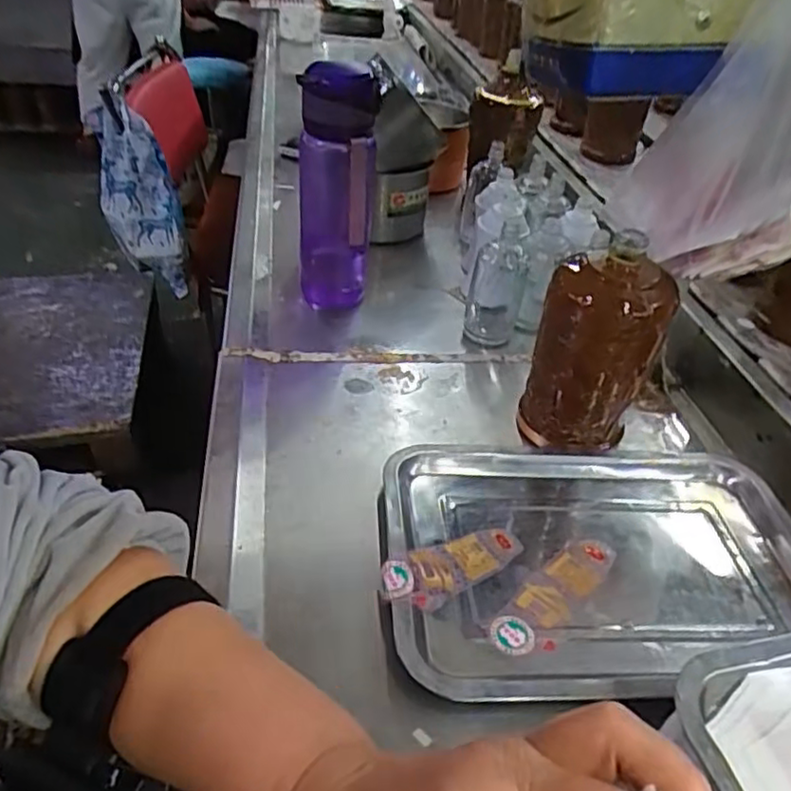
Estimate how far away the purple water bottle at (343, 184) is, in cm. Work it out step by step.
Opposite edges: (339, 61), (339, 309)
Physical span ≈ 24.0 cm
Apparent span = 309 - 61 = 248 px
Focal length ≈ 650 px
Distance = focal length · physical span / apparent span = 650 · 24.0 / 248 = 62.9 cm
